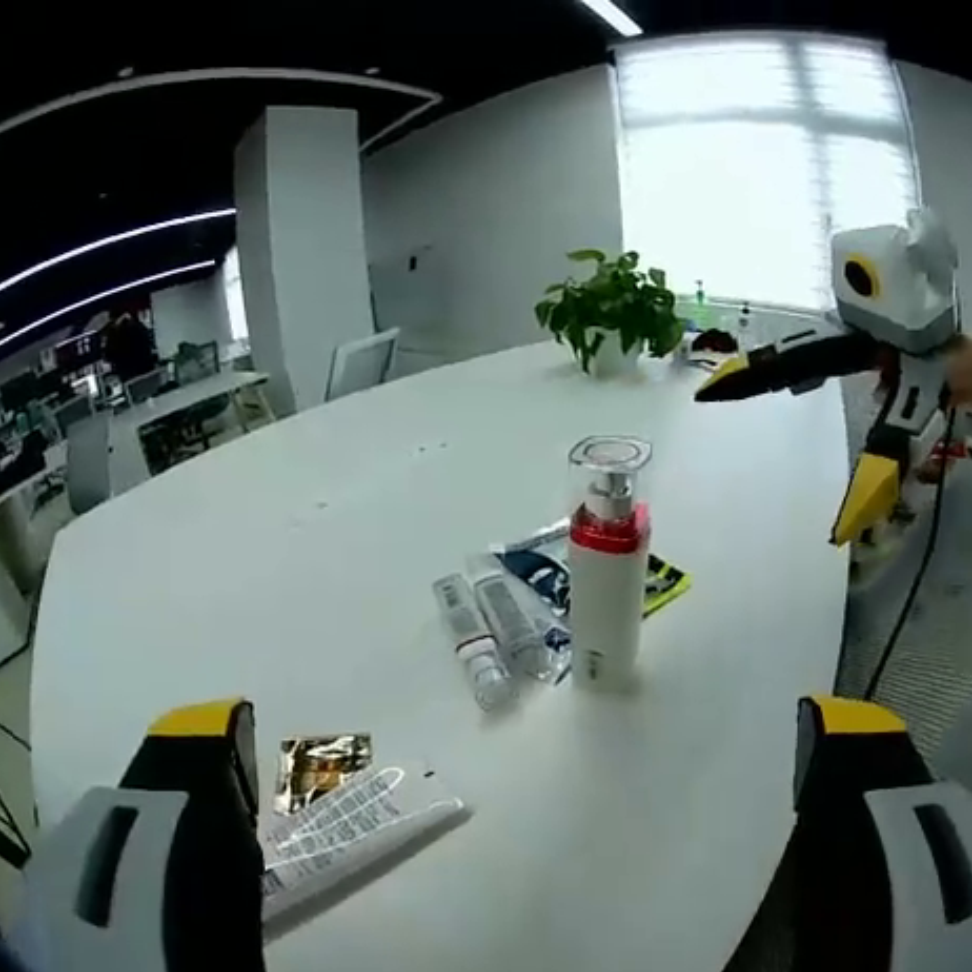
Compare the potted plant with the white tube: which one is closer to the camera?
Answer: the white tube
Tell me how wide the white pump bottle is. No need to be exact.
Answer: 4 centimetres
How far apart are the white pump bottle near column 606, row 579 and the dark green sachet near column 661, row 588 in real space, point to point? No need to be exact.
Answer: 15 centimetres
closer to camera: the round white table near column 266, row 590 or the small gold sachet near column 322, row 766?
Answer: the small gold sachet
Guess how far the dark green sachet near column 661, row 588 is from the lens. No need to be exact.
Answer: 36 centimetres
